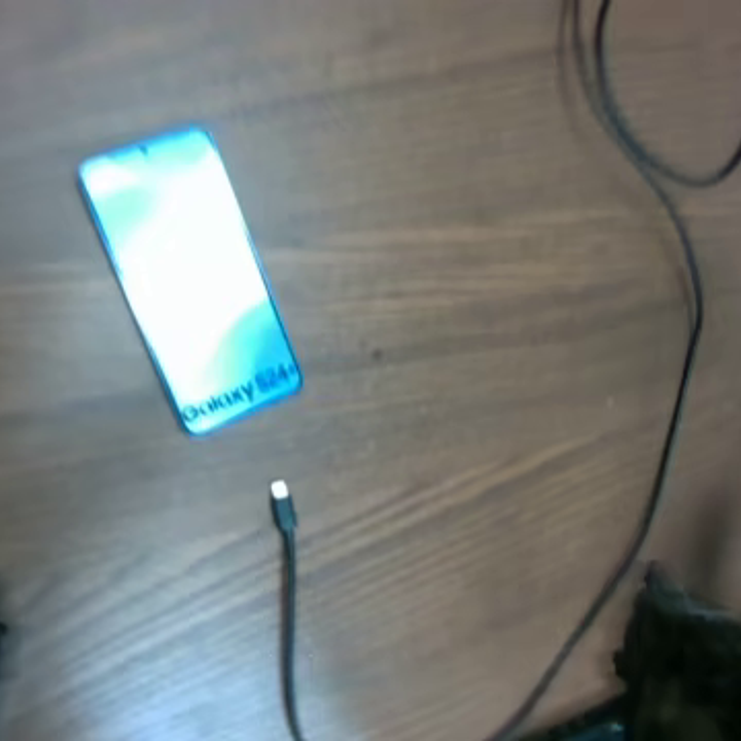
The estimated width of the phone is 75 mm.
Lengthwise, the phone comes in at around 157 mm.
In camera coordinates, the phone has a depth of 355 mm.
